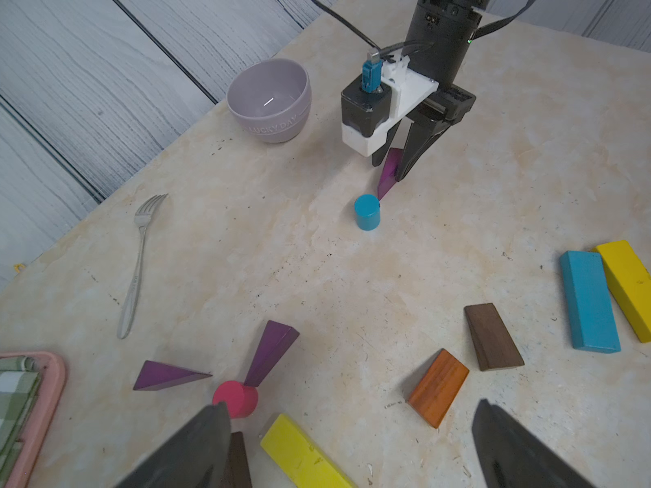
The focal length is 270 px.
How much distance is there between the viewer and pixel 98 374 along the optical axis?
30.1cm

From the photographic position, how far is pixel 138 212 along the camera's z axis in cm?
38.5

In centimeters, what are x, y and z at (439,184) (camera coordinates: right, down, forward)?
(14.2, -6.8, 33.2)

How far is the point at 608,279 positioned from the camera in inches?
9.58

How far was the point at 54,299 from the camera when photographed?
0.356m

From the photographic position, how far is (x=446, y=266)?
0.284m

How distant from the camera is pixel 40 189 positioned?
0.402 metres

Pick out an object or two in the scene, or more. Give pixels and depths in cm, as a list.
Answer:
- pink cylinder (236,397): 23.7 cm
- yellow bar (301,456): 22.0 cm

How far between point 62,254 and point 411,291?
453 mm

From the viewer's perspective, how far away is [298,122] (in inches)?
14.71

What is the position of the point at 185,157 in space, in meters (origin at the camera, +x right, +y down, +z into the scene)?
(-0.209, -0.121, 0.433)

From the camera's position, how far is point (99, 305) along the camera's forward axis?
0.340 meters

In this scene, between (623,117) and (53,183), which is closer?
(623,117)

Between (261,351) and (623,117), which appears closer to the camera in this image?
(261,351)

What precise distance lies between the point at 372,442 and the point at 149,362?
0.219 m

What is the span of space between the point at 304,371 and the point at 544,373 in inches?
8.58

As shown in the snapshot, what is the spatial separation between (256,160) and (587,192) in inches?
16.31
